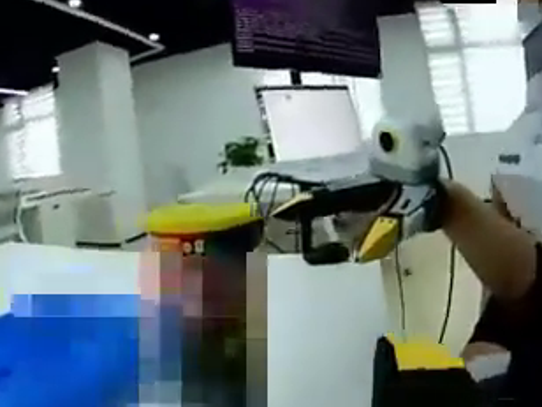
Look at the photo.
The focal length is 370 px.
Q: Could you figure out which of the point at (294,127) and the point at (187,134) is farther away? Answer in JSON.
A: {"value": "point at (187,134)"}
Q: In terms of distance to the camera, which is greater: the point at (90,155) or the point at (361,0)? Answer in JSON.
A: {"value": "point at (90,155)"}
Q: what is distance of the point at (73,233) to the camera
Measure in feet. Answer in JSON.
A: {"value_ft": 9.8}
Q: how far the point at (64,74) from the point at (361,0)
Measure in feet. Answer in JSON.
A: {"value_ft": 14.6}
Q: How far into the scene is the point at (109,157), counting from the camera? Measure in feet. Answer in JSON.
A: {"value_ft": 13.5}
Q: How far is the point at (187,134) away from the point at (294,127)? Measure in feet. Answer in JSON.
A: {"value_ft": 13.8}
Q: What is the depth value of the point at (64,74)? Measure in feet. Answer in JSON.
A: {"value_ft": 13.7}
